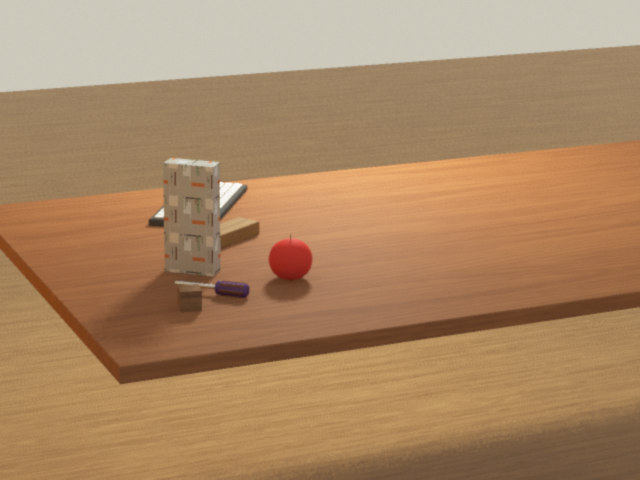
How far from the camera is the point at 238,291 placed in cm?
286.5

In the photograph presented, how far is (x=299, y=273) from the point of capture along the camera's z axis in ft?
9.664

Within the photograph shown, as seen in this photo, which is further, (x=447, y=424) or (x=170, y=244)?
(x=447, y=424)

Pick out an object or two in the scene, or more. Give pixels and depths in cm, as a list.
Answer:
- cube [189,298]: 279.7 cm
- screwdriver [224,288]: 287.2 cm

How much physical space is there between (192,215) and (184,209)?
18 mm

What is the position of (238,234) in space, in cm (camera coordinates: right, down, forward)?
(-15.6, -1.0, 318.4)

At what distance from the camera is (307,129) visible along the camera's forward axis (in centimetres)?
689.9

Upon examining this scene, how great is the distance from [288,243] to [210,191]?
0.542 feet

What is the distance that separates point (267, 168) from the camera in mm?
6274

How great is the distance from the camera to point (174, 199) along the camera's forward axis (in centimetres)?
296.5

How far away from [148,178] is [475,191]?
2723 millimetres

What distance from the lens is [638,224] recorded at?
131.58 inches

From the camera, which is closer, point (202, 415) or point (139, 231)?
point (139, 231)

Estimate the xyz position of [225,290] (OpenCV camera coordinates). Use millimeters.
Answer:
(-163, 87, 2871)

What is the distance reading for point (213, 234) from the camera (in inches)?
116.76

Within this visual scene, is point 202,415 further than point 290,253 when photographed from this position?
Yes

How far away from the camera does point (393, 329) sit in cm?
274.6

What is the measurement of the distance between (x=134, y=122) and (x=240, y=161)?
79.5cm
